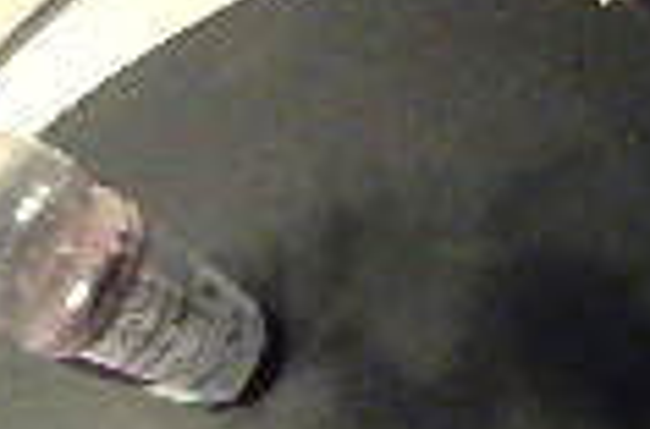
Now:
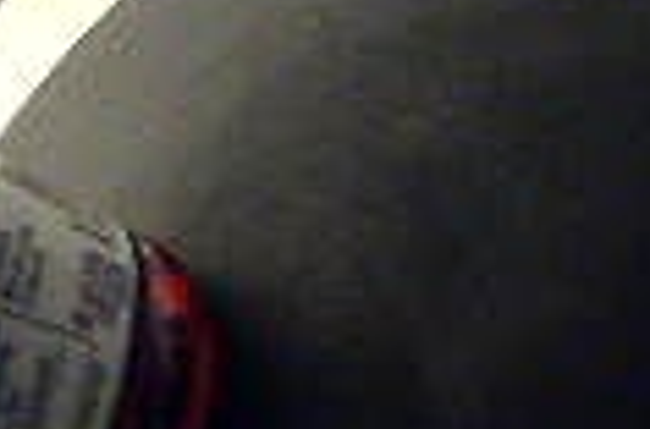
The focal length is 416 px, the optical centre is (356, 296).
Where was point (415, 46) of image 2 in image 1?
[350, 212]
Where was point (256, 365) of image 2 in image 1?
[284, 340]
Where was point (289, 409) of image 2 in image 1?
[297, 354]
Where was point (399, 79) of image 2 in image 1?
[342, 229]
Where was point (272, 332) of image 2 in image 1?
[290, 328]
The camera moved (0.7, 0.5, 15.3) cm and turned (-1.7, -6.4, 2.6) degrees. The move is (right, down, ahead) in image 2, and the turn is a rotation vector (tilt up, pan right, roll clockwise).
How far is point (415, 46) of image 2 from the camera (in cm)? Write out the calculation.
Same point in image 1: (350, 212)
Lens distortion: too large to triangulate
Depth by eye ≈ 9.7 cm
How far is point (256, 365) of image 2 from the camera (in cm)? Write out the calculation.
Same point in image 1: (284, 340)
Lens distortion: small
Without the rotation = (284, 340) rotated by (1.7, 6.4, -2.6) degrees = (333, 329)
Disparity in x = 333 - 256 = 77 px
Pixels from centre = 333 - 356 = -23 px
Depth = (focal length * move right - pixels from centre * move ahead) / disparity = (416 * 0.7 - (-23) * 15.3) / 77 = (291.2 - (-351.9)) / 77 = 643.1 / 77 = 8.4 cm
